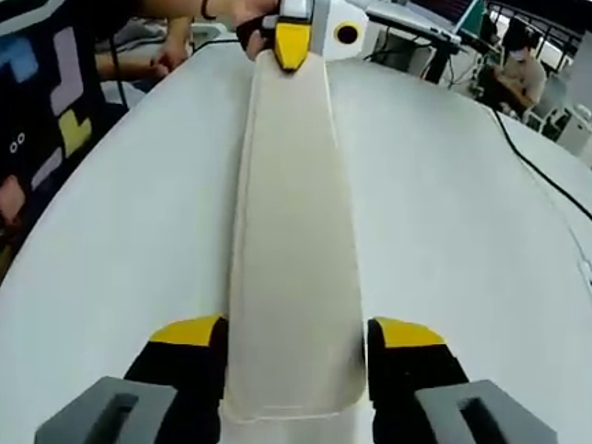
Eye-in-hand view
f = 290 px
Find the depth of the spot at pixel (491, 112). 50.5 cm
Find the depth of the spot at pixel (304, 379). 9.8 cm
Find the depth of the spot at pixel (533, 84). 136.6 cm
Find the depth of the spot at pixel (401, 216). 22.8 cm
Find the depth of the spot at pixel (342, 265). 12.6 cm
